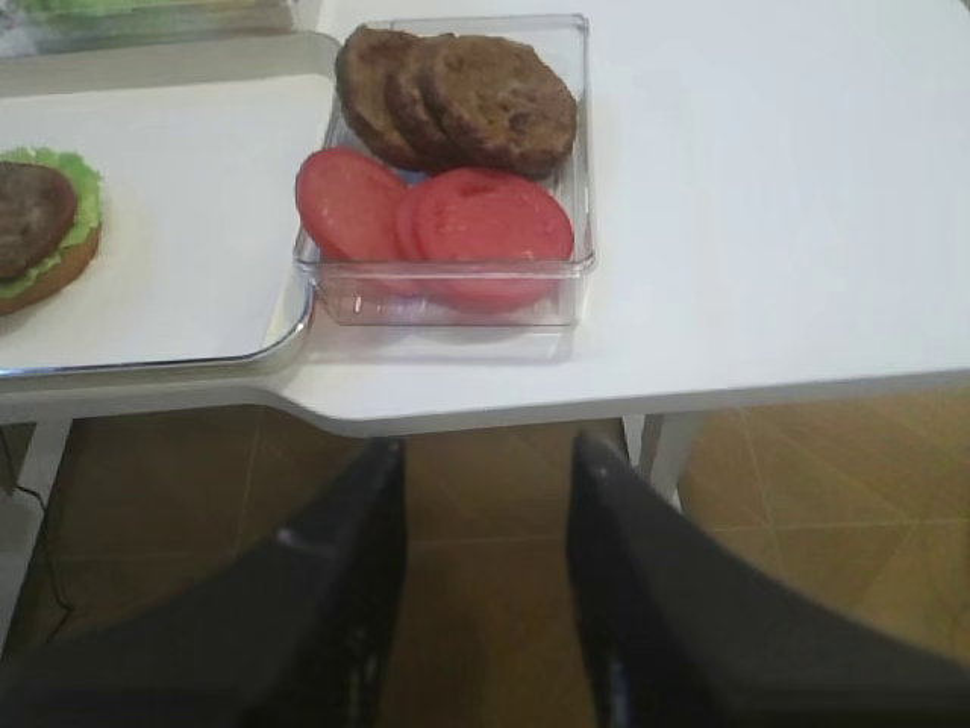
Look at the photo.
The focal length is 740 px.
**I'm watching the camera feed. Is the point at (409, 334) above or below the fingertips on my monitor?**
above

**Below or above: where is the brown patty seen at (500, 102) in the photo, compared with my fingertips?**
above

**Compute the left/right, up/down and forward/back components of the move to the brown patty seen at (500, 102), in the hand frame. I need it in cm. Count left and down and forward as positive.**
[-0.9, -4.1, 30.6]

